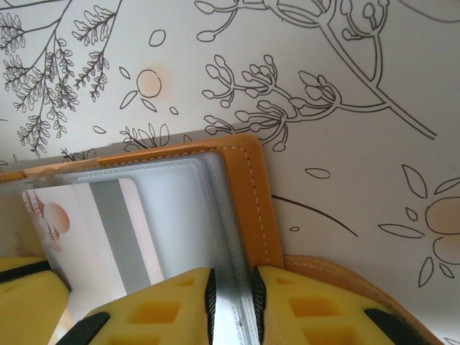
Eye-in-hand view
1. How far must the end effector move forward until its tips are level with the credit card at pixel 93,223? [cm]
1.7 cm.
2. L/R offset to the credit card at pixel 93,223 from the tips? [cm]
5.3 cm to the left.
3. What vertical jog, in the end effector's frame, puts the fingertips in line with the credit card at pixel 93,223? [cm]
1.1 cm up.
